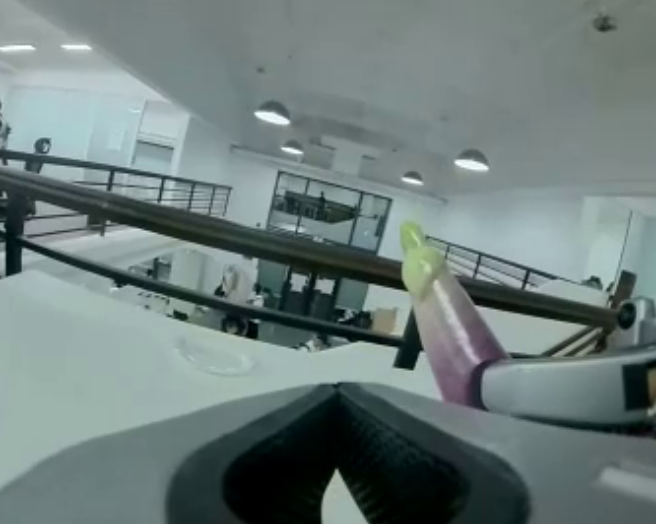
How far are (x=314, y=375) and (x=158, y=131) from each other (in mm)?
6074

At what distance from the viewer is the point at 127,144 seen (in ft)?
15.27

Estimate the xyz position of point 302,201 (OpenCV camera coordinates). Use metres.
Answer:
(-0.711, -1.654, 8.040)

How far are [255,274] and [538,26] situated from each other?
8.05 metres

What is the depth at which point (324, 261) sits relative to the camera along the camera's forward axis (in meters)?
0.80

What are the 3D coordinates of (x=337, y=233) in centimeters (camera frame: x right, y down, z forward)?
(27.4, -80.1, 826.5)

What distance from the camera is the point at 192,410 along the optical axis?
0.44 m

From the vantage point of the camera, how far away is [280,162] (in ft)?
25.53

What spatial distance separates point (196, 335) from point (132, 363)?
0.550 feet

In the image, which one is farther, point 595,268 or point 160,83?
point 595,268

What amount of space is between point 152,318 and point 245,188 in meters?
7.73

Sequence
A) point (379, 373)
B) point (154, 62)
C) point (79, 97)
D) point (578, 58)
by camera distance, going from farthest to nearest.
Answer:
point (79, 97) → point (154, 62) → point (578, 58) → point (379, 373)

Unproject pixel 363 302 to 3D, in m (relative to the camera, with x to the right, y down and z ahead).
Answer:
(1.112, 1.282, 9.286)

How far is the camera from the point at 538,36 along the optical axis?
179.2 cm

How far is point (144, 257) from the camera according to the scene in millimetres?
4407

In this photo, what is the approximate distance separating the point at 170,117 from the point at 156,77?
2040 millimetres

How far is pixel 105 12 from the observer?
1851 millimetres

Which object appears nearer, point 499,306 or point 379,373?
point 379,373

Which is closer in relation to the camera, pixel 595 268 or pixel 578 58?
pixel 578 58

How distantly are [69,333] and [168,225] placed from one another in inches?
14.54

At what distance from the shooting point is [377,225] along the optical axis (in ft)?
26.98

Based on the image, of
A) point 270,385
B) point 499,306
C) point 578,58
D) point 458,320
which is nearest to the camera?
point 458,320

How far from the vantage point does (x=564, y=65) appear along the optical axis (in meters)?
1.94
